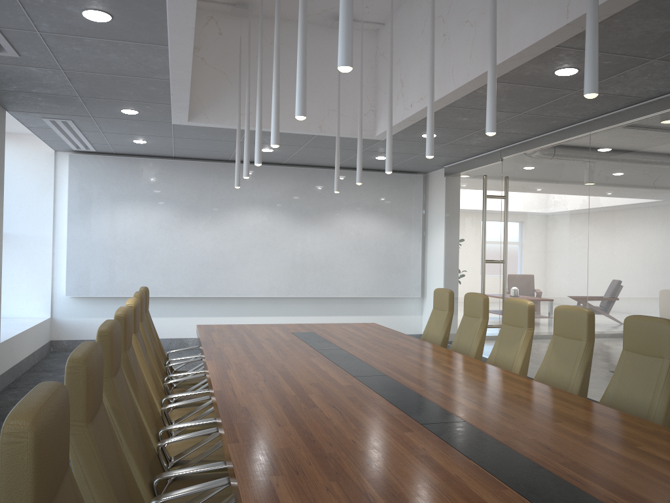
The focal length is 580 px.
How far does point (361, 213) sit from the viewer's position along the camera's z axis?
1139cm

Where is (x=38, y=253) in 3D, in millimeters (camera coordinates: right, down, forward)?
(-5129, 28, 10030)

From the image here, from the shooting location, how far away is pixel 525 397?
12.2ft

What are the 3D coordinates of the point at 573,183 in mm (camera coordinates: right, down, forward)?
(3047, -865, 7414)

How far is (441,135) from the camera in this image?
8220mm

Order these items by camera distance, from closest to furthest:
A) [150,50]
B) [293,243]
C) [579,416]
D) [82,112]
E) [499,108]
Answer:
[579,416] < [150,50] < [499,108] < [82,112] < [293,243]

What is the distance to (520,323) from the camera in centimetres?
538

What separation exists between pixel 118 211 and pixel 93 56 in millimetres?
5411

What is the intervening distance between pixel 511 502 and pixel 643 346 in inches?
93.5

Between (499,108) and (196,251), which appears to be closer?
(499,108)

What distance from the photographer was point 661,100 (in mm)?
6041

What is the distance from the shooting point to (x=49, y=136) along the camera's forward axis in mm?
8854

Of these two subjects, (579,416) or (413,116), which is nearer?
(579,416)

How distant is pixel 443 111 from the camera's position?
6.86 meters

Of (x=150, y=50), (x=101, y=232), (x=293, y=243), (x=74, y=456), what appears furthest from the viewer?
(x=293, y=243)

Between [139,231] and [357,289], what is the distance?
13.8 feet

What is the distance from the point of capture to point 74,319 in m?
10.2

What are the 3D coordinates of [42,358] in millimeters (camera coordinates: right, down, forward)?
(-4770, 1747, 9474)

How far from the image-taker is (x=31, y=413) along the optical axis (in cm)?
136

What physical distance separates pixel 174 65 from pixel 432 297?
7.54 metres

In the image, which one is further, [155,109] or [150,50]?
[155,109]

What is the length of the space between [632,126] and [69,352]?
9.31 m

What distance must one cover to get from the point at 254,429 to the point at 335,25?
20.7 ft
